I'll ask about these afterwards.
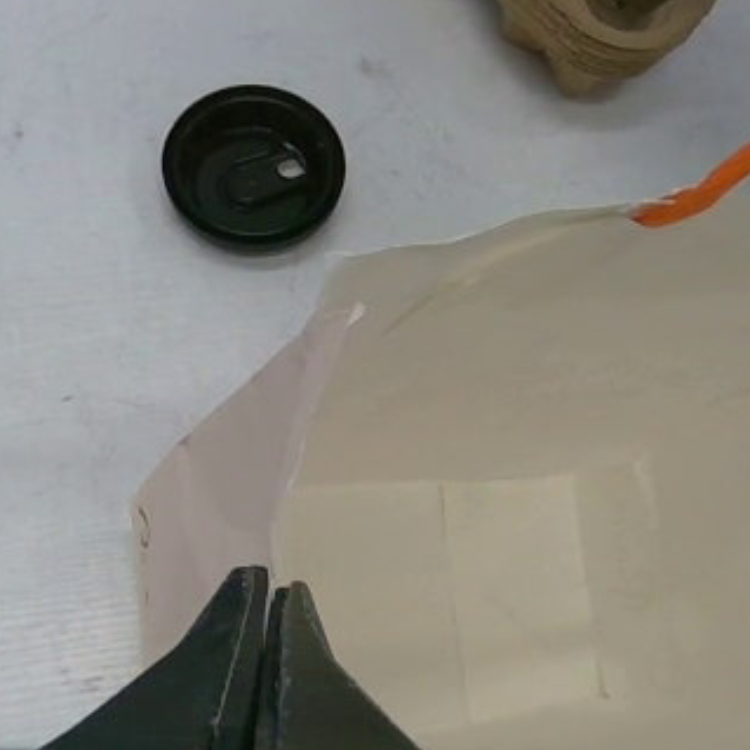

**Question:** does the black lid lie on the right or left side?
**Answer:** left

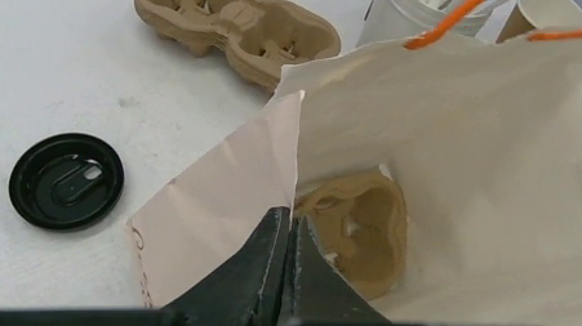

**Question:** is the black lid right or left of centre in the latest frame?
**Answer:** left

